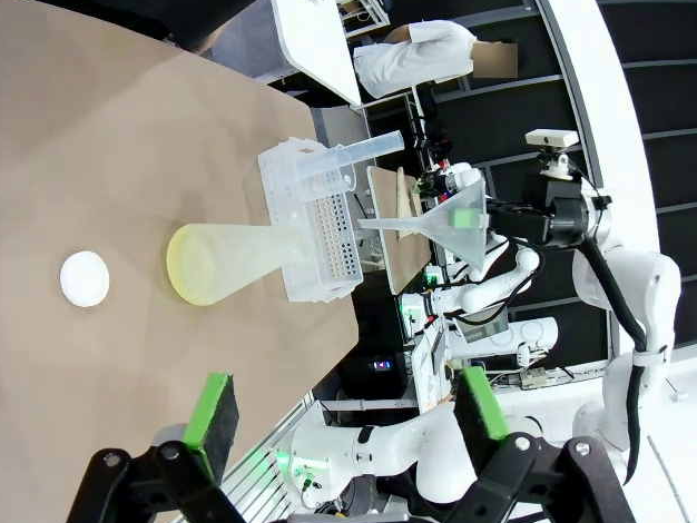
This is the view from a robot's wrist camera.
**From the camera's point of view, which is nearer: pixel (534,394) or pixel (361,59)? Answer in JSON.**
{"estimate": "pixel (361,59)"}

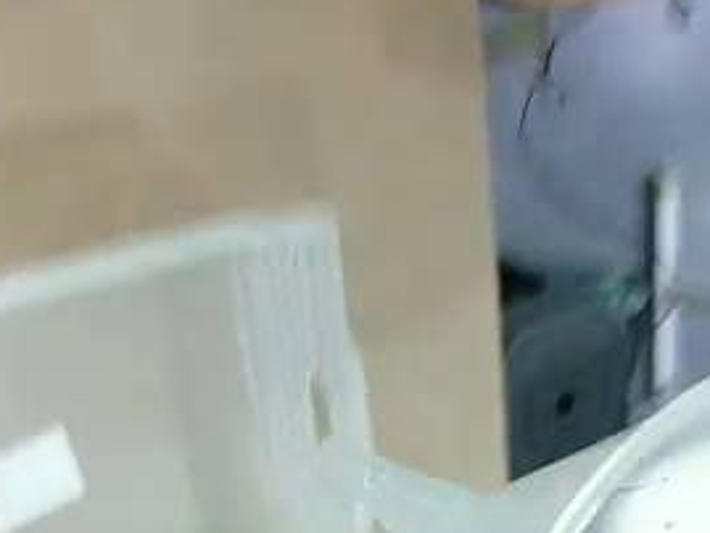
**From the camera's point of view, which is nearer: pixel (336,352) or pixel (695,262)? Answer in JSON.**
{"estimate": "pixel (336,352)"}

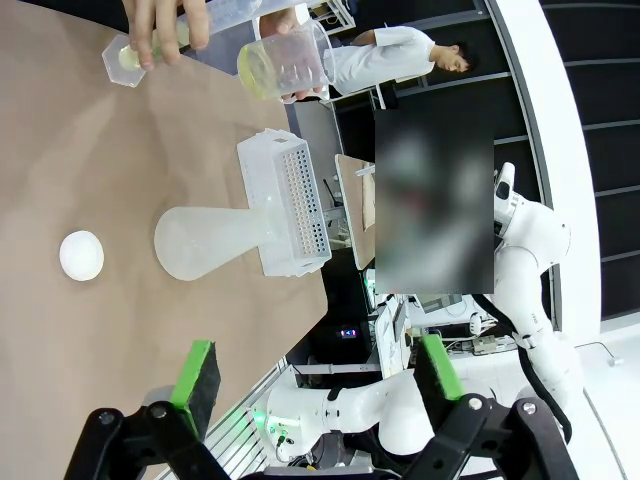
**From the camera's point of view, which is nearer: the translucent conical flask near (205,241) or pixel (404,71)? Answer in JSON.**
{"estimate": "translucent conical flask near (205,241)"}

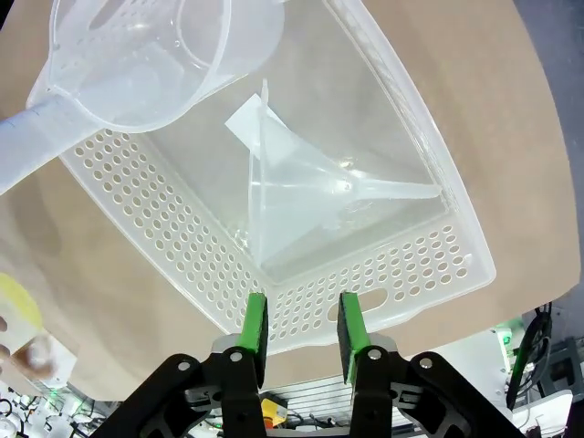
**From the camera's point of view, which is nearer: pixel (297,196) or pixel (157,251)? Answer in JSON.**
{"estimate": "pixel (157,251)"}

